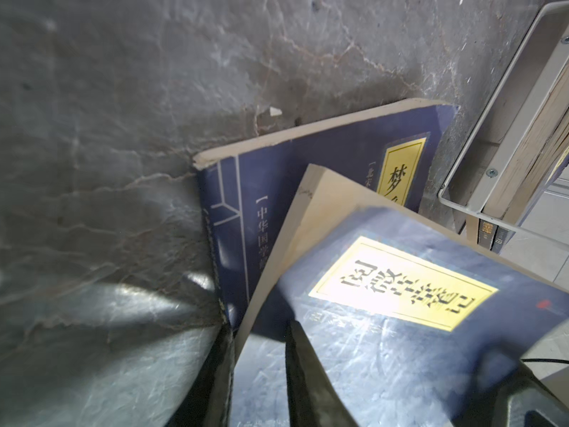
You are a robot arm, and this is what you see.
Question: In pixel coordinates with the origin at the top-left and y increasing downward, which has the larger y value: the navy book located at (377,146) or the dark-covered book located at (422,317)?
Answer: the dark-covered book

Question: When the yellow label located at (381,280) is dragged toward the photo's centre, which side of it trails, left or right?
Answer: right

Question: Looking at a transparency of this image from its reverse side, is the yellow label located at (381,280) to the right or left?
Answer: left

